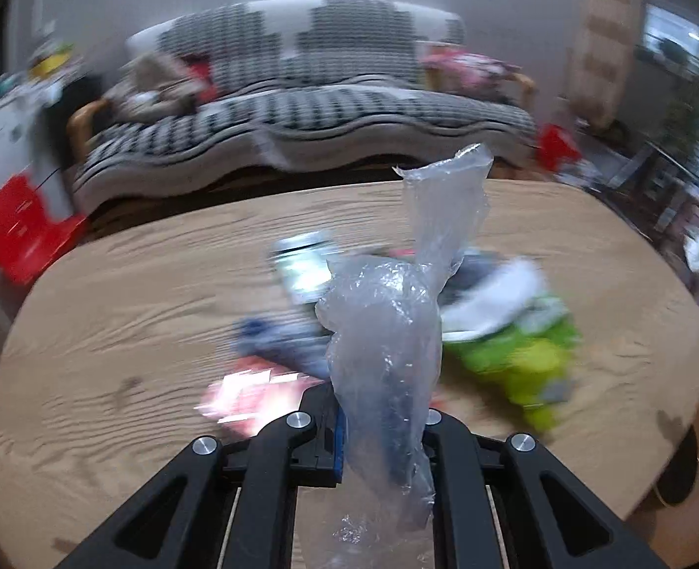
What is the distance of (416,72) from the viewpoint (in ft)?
3.711

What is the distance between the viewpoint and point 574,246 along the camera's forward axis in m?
0.372

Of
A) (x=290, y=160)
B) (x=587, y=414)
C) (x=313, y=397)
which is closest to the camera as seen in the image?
(x=313, y=397)

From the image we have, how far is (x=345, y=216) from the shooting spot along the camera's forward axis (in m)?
0.393

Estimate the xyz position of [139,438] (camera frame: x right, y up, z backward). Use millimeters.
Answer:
(-173, -125, -180)

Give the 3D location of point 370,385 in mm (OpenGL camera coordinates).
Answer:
(5, -27, -77)

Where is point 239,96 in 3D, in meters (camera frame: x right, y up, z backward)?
(-0.450, 0.761, -0.999)

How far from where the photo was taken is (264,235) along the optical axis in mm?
363

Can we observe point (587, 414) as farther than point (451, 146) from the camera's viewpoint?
No

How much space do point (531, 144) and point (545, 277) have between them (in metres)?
0.955

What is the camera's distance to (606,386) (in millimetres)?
210

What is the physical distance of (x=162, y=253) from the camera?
34.0cm

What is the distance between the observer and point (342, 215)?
1.296 feet

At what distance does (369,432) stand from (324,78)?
1.343 metres

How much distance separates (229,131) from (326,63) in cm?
66.2

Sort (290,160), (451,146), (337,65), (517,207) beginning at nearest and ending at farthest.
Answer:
(517,207) → (290,160) → (451,146) → (337,65)

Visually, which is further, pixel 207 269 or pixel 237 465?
pixel 207 269

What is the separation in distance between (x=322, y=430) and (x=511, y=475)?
5.1cm

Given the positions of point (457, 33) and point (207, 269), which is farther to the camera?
point (457, 33)

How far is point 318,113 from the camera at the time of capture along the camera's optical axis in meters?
0.759

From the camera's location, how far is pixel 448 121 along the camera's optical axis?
0.830 m

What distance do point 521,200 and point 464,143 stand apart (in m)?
0.533

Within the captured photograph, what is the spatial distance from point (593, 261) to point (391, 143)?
666 millimetres
